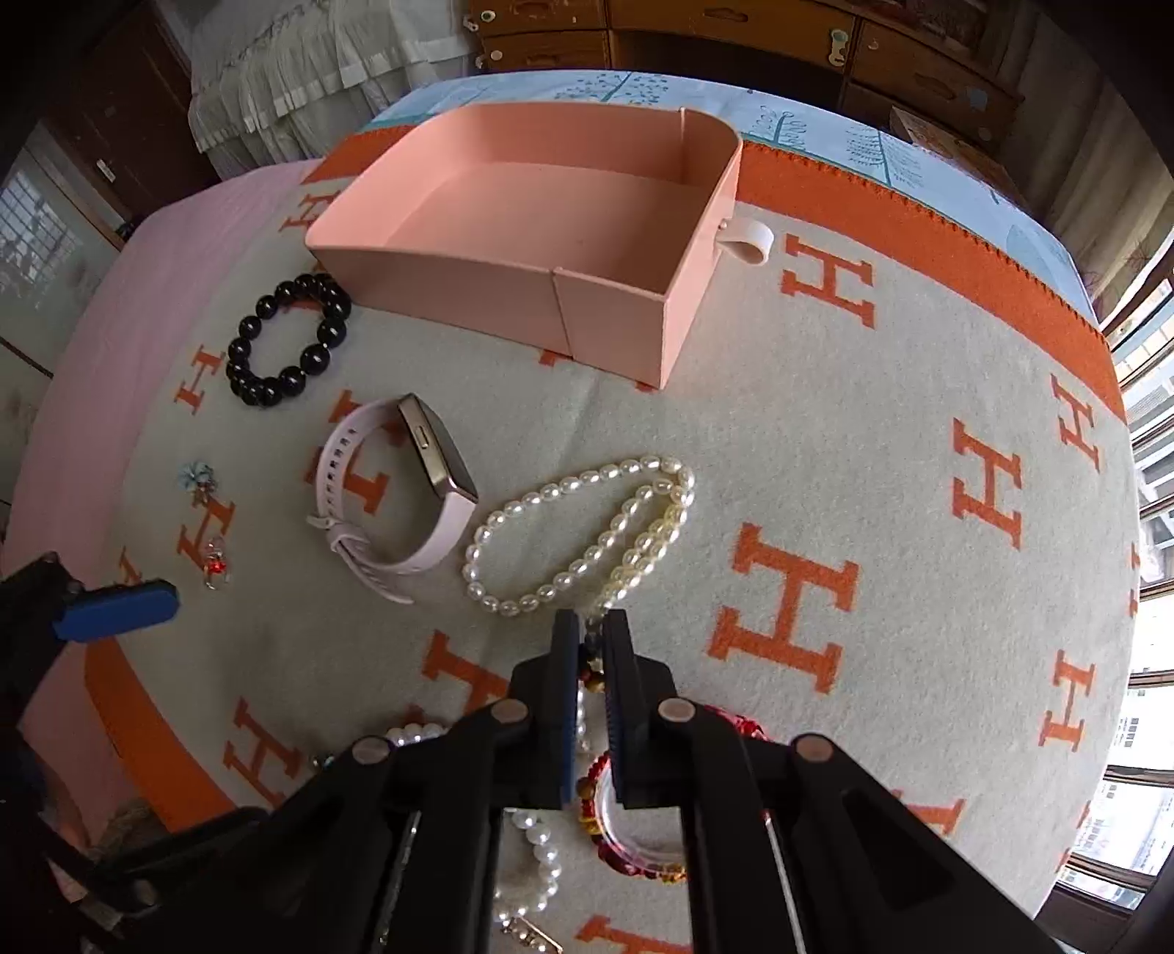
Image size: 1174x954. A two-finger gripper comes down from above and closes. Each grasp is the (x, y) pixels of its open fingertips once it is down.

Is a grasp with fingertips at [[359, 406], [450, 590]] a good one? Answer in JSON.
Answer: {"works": true}

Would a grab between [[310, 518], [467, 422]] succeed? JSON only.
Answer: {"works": true}

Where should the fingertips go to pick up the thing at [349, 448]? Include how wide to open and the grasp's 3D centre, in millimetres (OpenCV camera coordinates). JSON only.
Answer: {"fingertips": [[340, 590], [449, 390]], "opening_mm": 85, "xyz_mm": [-72, -7, 152]}

